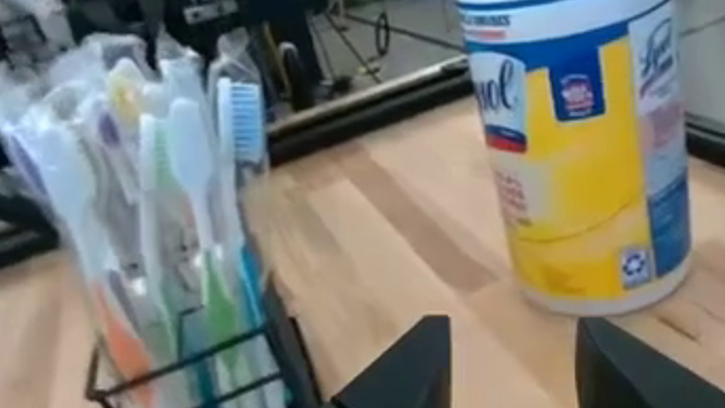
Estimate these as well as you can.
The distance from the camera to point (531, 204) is 0.361 metres.
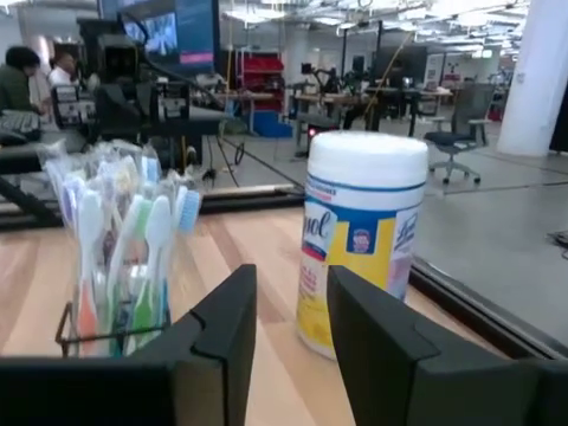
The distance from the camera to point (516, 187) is 4.549 metres.
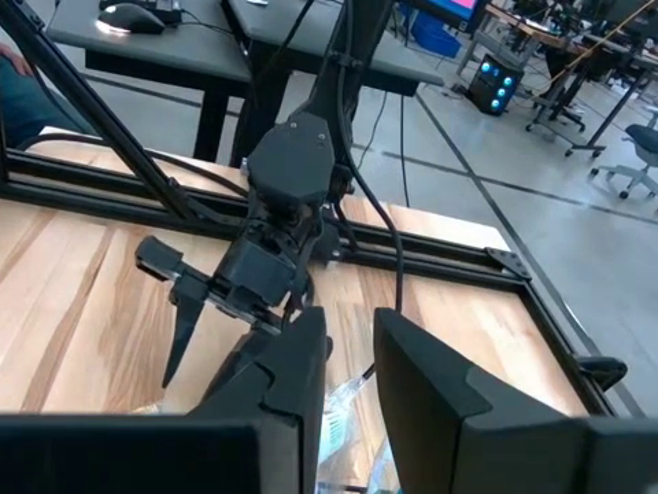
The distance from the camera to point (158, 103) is 2.626 metres.
